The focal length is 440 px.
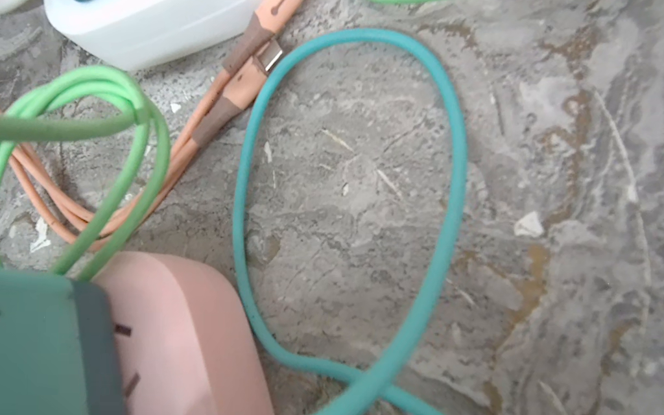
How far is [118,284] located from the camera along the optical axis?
108 mm

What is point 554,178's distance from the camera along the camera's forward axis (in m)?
0.109

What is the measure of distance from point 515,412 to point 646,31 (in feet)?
0.290

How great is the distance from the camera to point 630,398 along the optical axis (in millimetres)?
96

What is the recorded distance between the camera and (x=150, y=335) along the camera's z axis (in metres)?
0.102

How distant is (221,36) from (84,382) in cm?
10.6

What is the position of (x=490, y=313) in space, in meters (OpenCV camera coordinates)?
(0.038, 0.024, 0.108)

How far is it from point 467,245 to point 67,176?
15.6cm

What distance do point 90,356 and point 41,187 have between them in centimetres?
11.3

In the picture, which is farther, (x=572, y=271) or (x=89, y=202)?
(x=89, y=202)

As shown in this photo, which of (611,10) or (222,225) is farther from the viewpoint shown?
(222,225)

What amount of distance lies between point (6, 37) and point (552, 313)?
0.258 meters

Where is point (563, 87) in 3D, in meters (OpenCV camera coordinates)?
(0.056, -0.028, 0.113)

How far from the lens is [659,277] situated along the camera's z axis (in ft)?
0.324

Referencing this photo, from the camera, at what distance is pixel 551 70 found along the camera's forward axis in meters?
0.114

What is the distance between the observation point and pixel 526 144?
113 millimetres

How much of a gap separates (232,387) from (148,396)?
0.066 ft

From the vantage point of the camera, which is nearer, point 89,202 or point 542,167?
point 542,167

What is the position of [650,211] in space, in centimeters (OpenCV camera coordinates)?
(6.9, 0.1, 10.1)

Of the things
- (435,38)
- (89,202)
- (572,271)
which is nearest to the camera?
(572,271)

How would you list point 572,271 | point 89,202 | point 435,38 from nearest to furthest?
point 572,271, point 435,38, point 89,202

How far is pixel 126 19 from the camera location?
0.133 m

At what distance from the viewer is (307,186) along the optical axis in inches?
5.21
